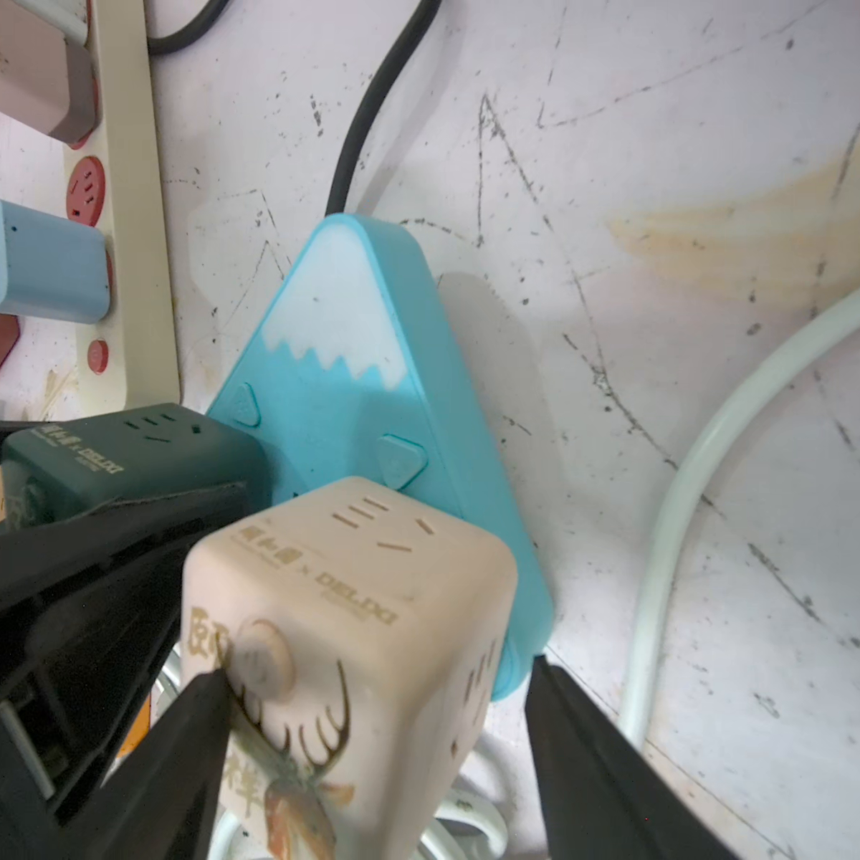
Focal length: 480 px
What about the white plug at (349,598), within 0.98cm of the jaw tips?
No.

